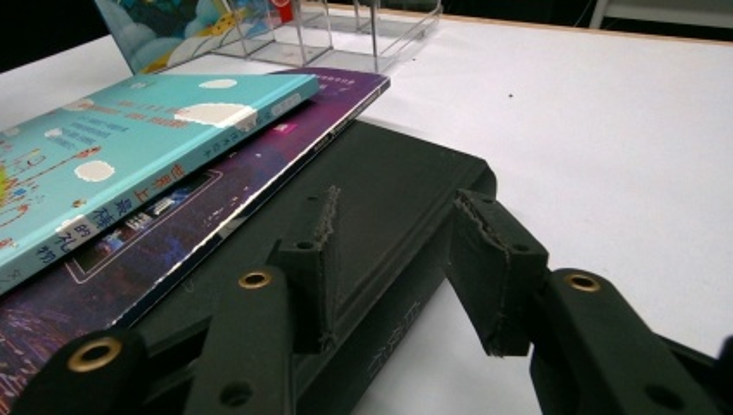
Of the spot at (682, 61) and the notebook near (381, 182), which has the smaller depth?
the notebook near (381, 182)

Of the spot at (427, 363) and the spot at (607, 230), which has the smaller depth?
the spot at (427, 363)

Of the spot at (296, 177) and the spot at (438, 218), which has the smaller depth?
the spot at (438, 218)

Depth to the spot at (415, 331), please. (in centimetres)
16.0 centimetres

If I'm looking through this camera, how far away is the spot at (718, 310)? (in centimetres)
15.5 centimetres

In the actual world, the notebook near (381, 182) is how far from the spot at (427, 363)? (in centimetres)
8.0 centimetres

